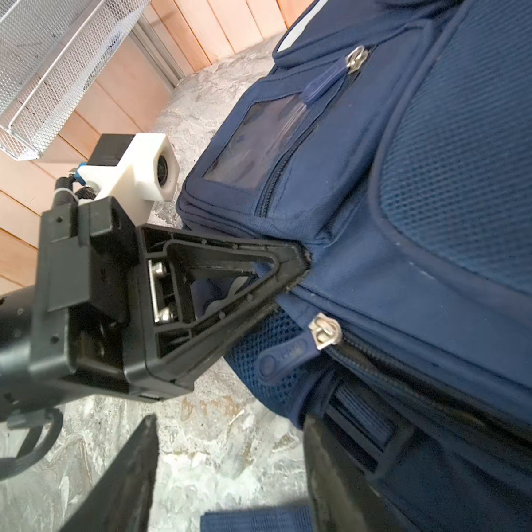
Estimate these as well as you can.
I need the distance between the fingertips and the silver zip slider at [325, 327]. (Unit: cm) Tell me briefly.
approx 5.4 cm
